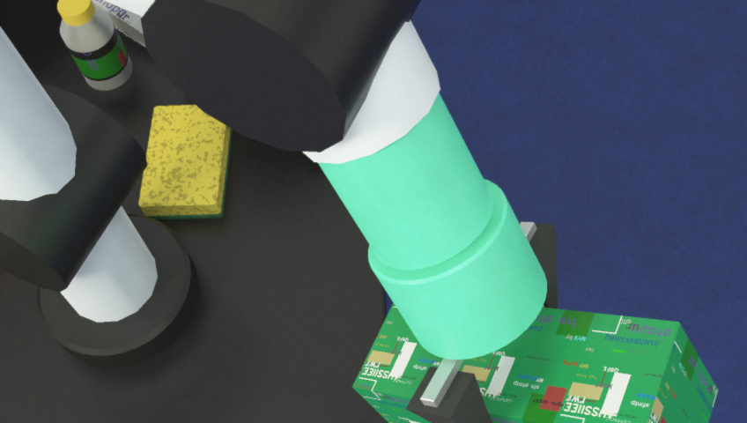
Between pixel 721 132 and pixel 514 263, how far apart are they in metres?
1.281

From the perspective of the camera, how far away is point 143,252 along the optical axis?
792 millimetres

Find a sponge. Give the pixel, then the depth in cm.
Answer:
[185,165], 88.7 cm

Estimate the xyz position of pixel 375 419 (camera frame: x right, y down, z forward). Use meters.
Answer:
(0.002, 0.162, 0.784)

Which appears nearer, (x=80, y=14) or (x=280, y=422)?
(x=280, y=422)

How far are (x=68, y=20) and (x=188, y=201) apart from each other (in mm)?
198

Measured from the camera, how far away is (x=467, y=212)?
19.56 inches

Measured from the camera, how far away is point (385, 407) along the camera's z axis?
2.091 feet

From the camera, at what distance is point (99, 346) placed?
79.9 cm

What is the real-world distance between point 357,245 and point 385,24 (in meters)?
0.449

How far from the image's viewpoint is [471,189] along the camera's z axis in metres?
0.498

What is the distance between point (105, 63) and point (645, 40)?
1.136 m

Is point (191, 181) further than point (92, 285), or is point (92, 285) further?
point (191, 181)

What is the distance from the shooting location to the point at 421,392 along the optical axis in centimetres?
54.6

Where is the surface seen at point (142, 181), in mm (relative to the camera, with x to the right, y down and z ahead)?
(-202, -26, 885)

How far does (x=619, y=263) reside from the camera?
1583mm

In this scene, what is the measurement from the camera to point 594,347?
55.7cm

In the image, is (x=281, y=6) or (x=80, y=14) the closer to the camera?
(x=281, y=6)
